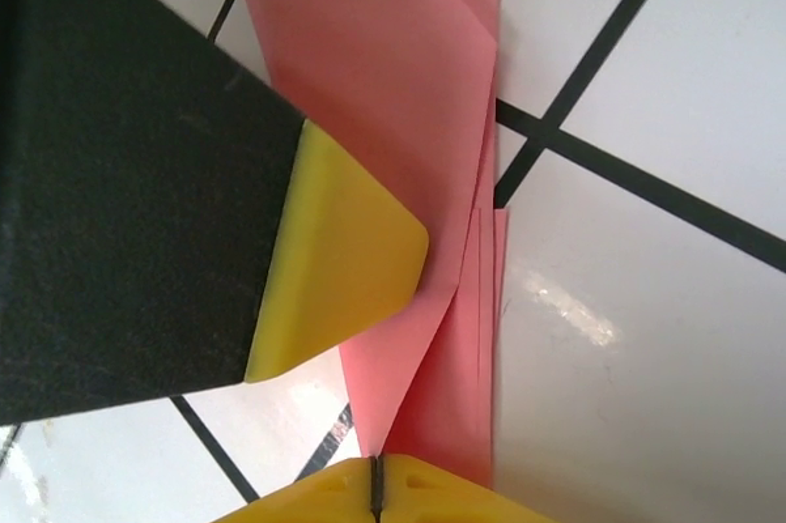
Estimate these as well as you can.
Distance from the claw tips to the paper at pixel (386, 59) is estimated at 88 mm.
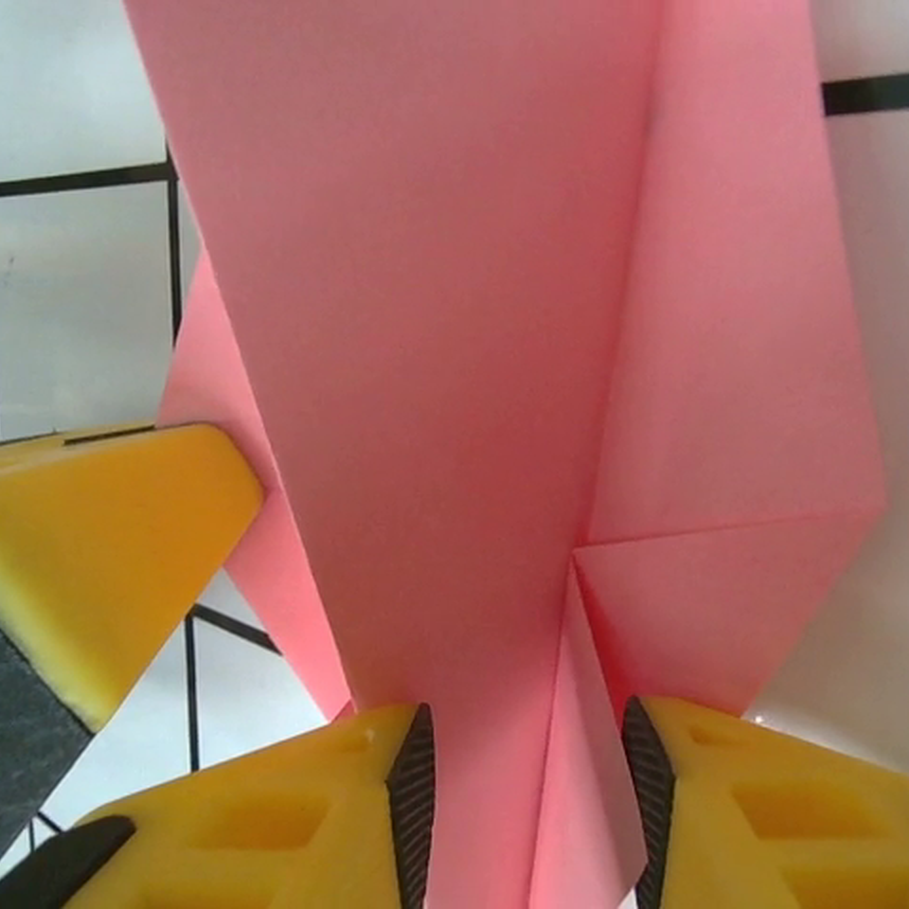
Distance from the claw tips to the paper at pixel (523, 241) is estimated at 60 mm.
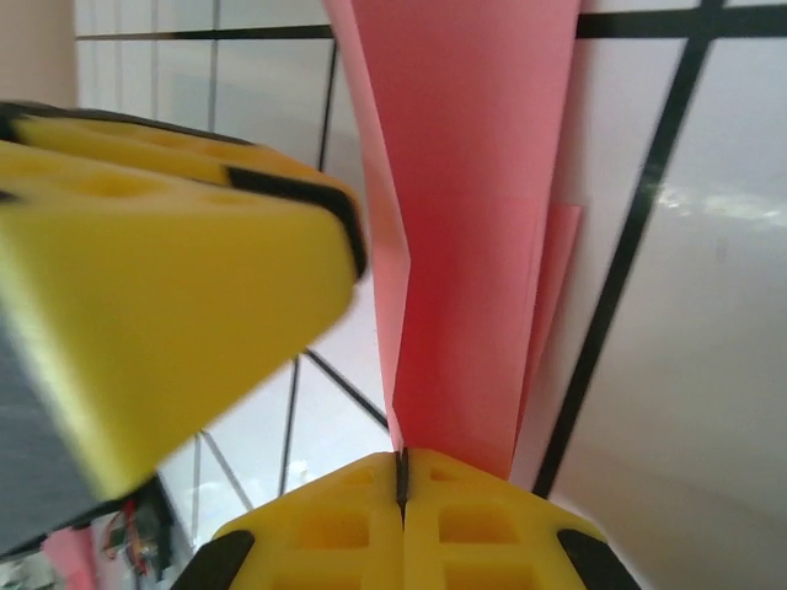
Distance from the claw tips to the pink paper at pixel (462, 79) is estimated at 80 mm.
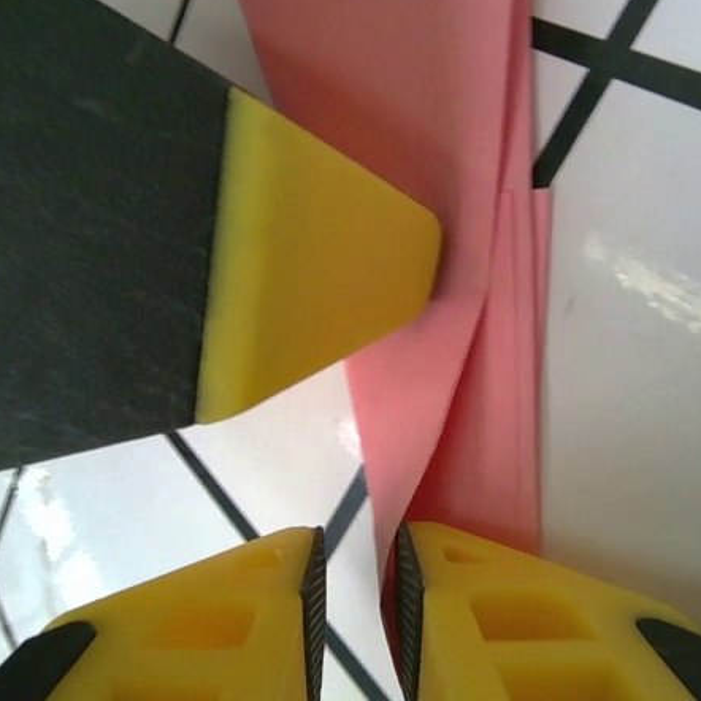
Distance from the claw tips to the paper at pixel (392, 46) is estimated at 82 mm.
